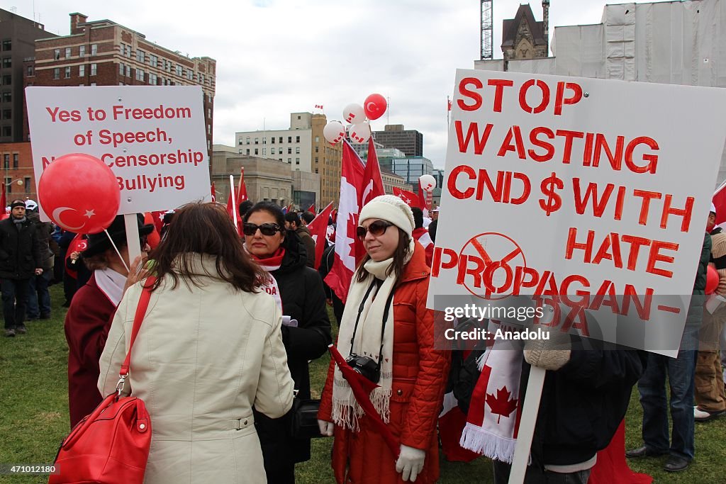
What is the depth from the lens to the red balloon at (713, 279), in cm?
434.8
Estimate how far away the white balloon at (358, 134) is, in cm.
794.1
